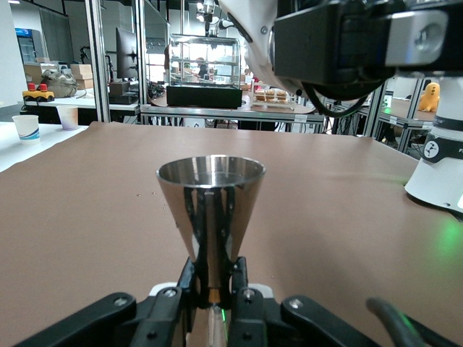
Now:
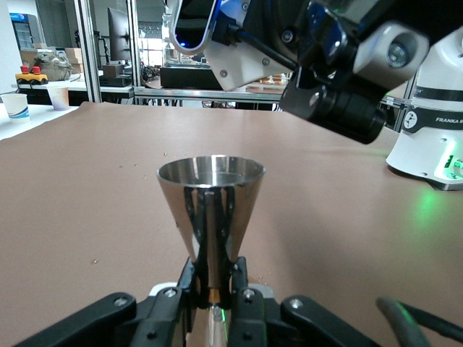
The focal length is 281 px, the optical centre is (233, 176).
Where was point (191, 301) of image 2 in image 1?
on the gripper
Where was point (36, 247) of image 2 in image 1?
[62, 292]
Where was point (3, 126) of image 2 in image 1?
[13, 147]
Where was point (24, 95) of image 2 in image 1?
[36, 117]
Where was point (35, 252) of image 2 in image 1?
[61, 298]
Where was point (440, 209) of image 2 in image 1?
out of view
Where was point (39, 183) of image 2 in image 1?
[57, 215]
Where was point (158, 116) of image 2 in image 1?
[168, 136]
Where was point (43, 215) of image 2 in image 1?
[66, 253]
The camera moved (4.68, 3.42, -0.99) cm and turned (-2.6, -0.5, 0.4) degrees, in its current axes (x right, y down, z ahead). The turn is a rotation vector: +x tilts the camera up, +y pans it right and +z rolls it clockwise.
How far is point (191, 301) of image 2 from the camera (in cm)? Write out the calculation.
Match in image 1: it moves with the camera, so can't triangulate
Depth ≈ 13.1 cm
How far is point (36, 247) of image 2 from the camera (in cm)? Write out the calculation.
Match in image 1: (62, 292)
Lens distortion: small
Corrected for the turn = (62, 292) rotated by (2.6, 0.5, -0.4) degrees = (69, 278)
Disparity in x = 69 − 36 = 33 px
Pixels from centre = 69 − 233 = -164 px
Depth = (focal length × move right − pixels from centre × move ahead) / disparity = (281 × 4.68 − (-164) × (-0.99)) / 33 = (1315.08 − 162.36) / 33 = 1152.72 / 33 = 34.9 cm
